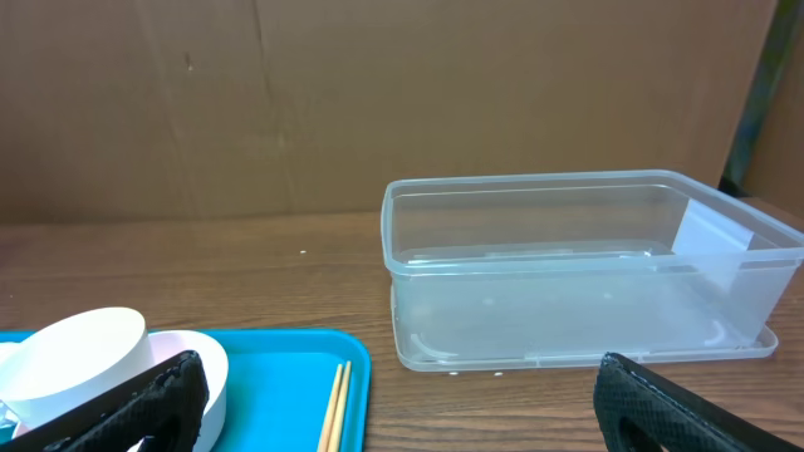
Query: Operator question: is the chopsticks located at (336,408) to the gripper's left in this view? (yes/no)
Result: Yes.
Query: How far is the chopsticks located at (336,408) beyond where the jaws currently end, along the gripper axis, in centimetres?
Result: 14
